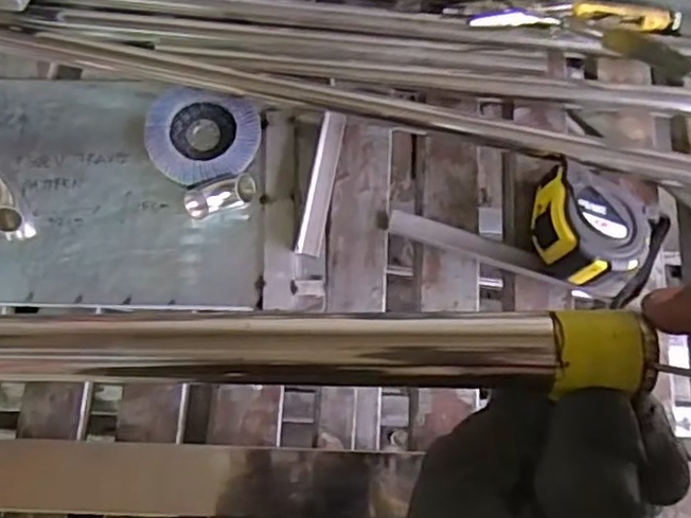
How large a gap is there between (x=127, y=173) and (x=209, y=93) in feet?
0.316

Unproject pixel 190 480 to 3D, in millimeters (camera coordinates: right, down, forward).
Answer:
(-116, 165, 495)

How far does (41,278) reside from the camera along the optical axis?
52.3 cm

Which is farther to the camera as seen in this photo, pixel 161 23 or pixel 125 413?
pixel 161 23

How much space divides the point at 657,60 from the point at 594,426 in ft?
1.425

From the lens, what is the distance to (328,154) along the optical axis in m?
0.572

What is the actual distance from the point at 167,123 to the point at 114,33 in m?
0.091

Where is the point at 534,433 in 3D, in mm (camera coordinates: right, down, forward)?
(58, 55, 222)

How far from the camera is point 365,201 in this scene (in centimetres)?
57.8

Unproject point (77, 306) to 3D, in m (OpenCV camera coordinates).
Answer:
(-0.213, 0.038, 0.521)

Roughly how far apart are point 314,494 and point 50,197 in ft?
1.033

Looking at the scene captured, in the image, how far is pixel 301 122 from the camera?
0.572 meters

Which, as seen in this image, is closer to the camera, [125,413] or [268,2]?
[125,413]

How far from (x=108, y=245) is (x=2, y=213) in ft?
0.280

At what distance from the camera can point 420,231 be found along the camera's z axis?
568mm

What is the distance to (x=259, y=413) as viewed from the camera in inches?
20.39

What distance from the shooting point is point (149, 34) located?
1.844ft

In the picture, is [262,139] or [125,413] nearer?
[125,413]

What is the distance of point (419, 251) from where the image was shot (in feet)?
1.863

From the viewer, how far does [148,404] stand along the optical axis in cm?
51.0

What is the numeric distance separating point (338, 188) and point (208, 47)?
164mm
